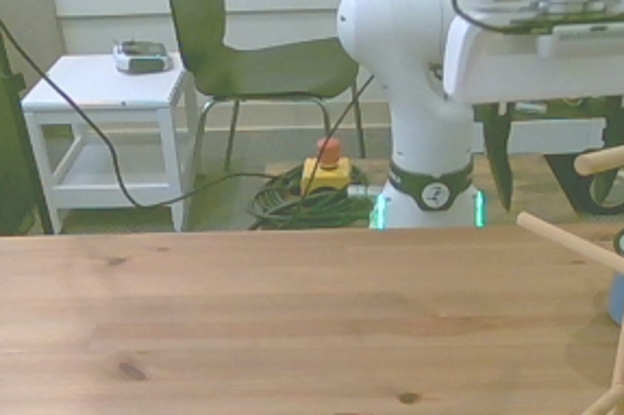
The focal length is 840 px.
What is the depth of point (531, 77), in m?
0.70
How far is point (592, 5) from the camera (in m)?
0.67
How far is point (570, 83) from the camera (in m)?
0.70
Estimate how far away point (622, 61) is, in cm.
70.1
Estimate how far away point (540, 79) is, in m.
0.70
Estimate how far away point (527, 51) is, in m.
0.69
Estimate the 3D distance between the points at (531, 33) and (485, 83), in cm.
5.3
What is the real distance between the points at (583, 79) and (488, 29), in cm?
9.5
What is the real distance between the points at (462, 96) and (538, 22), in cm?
8.2
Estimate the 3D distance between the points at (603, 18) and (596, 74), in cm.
4.6
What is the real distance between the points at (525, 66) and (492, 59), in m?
0.03
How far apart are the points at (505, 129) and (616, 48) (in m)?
0.11
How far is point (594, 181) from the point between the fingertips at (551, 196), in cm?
4.1
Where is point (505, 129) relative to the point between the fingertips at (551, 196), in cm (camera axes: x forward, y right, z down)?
-4.0, -5.1, -5.3
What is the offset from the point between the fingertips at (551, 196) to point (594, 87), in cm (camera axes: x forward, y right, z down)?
-5.6, 2.0, -8.5
